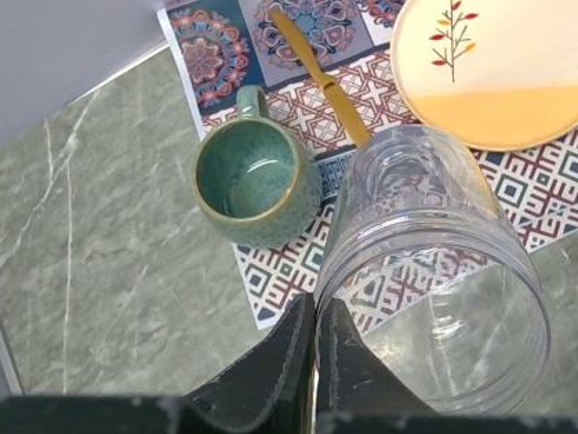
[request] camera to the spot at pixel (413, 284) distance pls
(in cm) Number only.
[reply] 15.7
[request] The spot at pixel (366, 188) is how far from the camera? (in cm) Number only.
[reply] 17.5
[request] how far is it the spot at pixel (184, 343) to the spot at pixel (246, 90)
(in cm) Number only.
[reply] 23.6
